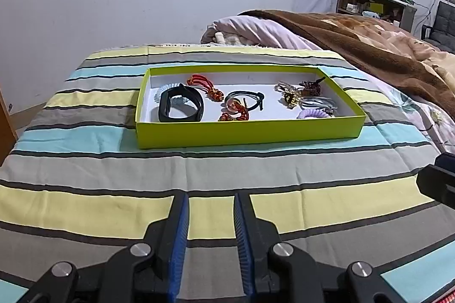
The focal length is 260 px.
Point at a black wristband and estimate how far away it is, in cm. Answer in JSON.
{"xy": [191, 93], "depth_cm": 33.0}
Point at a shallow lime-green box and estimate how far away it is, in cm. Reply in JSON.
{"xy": [276, 124], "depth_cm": 27.4}
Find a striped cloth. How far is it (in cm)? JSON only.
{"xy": [75, 191], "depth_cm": 22.0}
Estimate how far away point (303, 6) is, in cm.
188.7
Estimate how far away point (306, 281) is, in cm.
6.2
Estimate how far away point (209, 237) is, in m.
0.194
